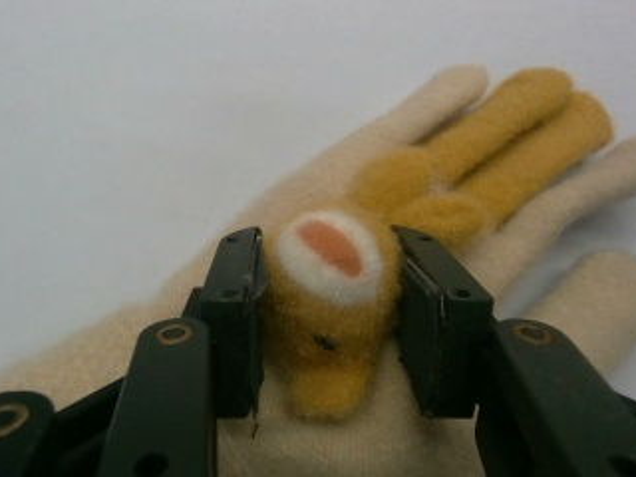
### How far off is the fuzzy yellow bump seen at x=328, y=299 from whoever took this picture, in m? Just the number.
0.086

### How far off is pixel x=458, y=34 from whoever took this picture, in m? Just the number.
0.202

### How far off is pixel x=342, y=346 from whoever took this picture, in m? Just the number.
0.087

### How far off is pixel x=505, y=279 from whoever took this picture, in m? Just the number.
0.110

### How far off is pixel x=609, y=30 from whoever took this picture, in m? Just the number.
0.212

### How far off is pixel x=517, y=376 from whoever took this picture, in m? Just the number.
0.063

